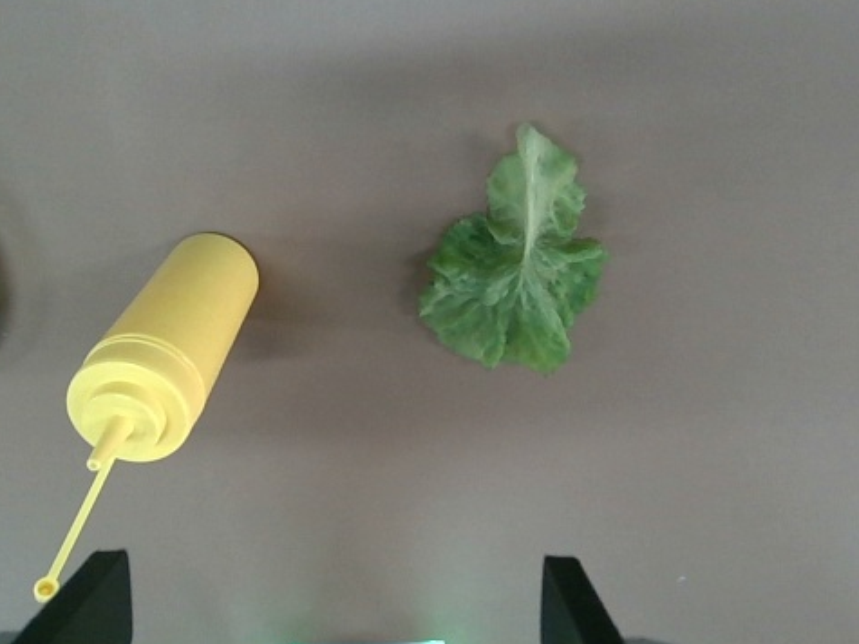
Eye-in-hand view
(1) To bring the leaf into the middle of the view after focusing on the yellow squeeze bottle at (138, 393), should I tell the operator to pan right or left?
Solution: right
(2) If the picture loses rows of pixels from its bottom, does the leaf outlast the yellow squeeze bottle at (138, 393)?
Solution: yes
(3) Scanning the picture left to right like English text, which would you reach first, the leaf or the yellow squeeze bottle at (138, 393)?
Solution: the yellow squeeze bottle
